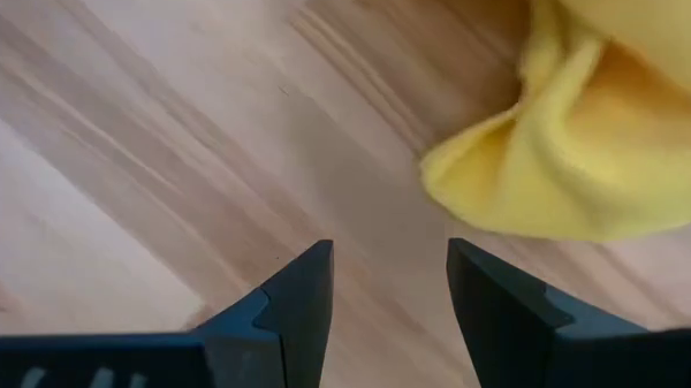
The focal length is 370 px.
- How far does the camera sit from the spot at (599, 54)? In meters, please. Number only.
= 0.124
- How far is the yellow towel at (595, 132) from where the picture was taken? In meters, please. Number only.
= 0.121
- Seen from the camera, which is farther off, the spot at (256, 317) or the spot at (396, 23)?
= spot at (396, 23)
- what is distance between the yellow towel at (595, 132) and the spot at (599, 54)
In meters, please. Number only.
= 0.028
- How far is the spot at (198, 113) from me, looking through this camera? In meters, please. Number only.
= 0.154
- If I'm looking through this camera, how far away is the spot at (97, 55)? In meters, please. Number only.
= 0.151
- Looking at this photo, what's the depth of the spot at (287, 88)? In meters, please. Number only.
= 0.158
